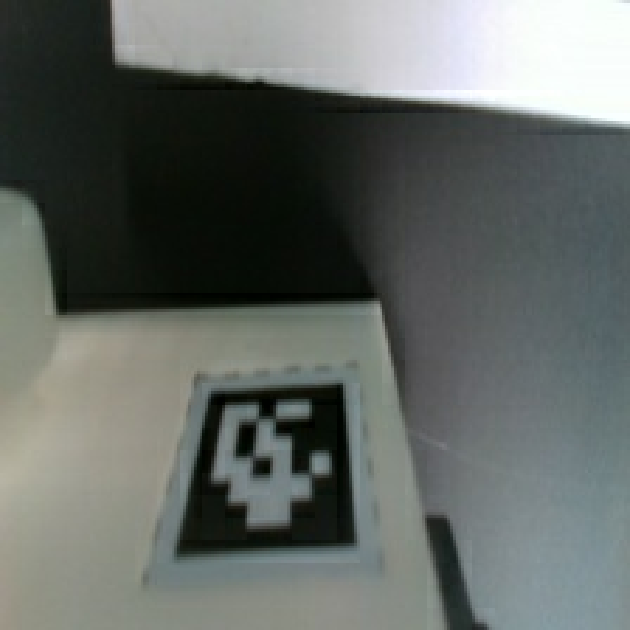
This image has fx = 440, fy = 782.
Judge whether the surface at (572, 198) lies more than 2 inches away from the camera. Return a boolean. True
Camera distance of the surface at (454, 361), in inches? 3.4 inches
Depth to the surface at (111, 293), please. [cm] 8.1 centimetres
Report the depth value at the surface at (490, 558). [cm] 9.7 centimetres
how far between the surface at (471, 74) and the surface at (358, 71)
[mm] 18 millimetres
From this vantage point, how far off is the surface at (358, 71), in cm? 7.3 centimetres
